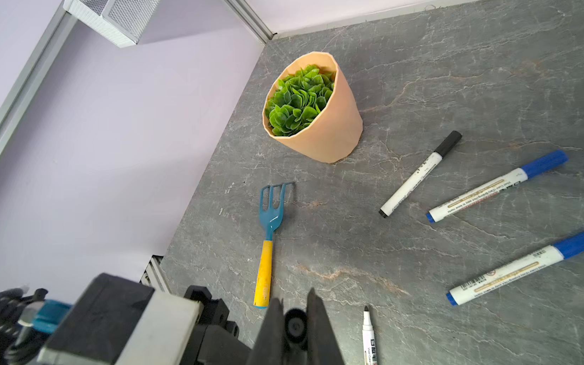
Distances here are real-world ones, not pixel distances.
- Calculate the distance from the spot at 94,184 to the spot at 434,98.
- 28.7in
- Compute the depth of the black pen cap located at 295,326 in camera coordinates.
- 3.2in
